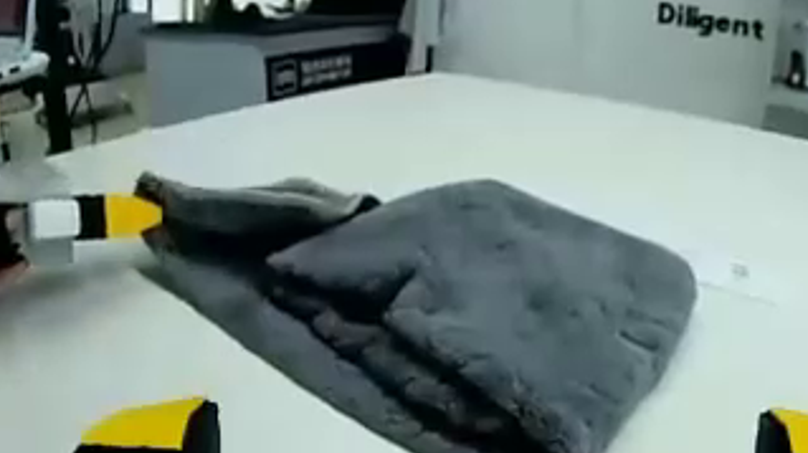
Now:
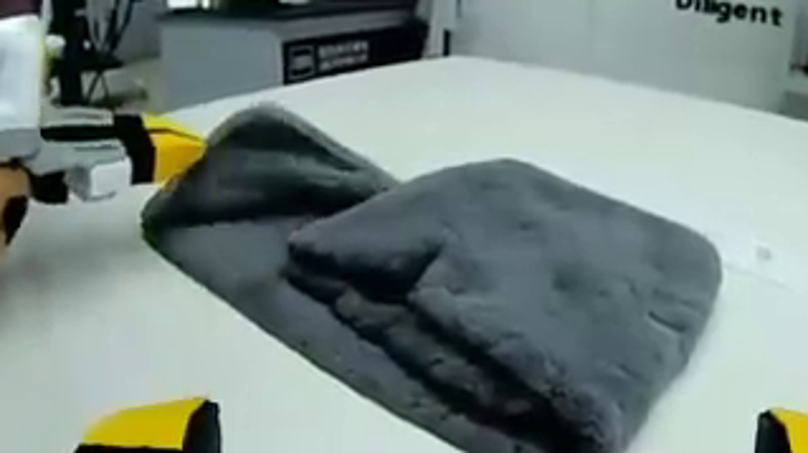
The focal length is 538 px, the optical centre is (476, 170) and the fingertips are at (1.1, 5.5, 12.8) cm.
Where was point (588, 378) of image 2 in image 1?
[557, 397]
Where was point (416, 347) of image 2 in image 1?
[391, 367]
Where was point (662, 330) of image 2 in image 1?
[634, 348]
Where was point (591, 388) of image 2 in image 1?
[559, 407]
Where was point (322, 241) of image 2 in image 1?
[302, 262]
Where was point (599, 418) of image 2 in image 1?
[565, 437]
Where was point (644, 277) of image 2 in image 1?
[616, 296]
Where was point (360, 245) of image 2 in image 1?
[338, 265]
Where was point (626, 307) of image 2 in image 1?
[597, 326]
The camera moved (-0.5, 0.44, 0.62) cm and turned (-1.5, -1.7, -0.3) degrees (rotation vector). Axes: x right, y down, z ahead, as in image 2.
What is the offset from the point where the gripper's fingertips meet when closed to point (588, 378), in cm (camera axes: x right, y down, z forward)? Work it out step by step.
Same point in image 1: (557, 397)
Lens distortion: too large to triangulate
Depth by eye ≈ 18.3 cm
Right of the camera ≈ 4.1 cm
Down from the camera ≈ 7.6 cm
Offset = (right, down, depth) - fingertips = (4.1, 7.6, 18.3) - (1.1, 5.5, 12.8) = (3.0, 2.1, 5.5) cm
Would the fingertips close on that exact spot? no
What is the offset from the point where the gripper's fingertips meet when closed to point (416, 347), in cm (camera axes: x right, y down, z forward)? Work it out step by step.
Same point in image 1: (391, 367)
Lens distortion: small
Without the rotation = (391, 367) rotated by (1.5, 1.7, 0.3) degrees = (407, 350)
Parallax in x = 407 - 416 = -9 px, too small to triangulate
Depth by eye ≈ 21.6 cm
Right of the camera ≈ -2.5 cm
Down from the camera ≈ 7.5 cm
Offset = (right, down, depth) - fingertips = (-2.5, 7.5, 21.6) - (1.1, 5.5, 12.8) = (-3.6, 2.0, 8.8) cm
Would the fingertips close on that exact spot? no
